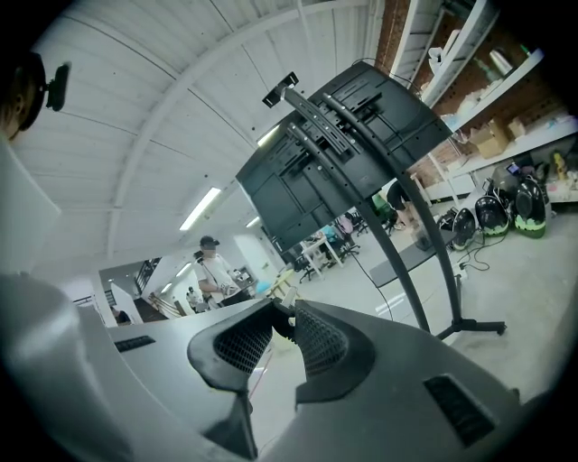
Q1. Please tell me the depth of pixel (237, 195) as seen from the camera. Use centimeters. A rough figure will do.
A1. 341 centimeters.

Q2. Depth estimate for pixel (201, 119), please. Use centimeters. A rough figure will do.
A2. 128 centimeters.

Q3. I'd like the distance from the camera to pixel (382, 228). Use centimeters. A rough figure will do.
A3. 47 centimeters.

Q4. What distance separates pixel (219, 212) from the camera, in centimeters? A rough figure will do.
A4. 359 centimeters.

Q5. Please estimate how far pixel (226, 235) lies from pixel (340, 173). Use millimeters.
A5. 4305 millimeters.

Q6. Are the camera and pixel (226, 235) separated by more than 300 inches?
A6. No.

